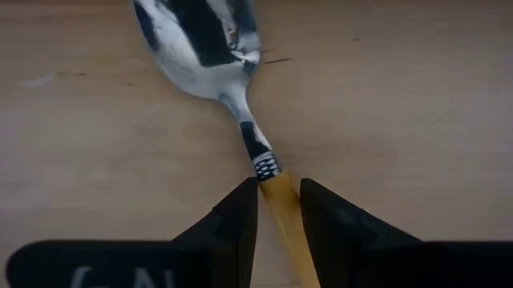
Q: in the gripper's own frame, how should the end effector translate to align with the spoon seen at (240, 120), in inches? 0.7 in left, 1.1 in up
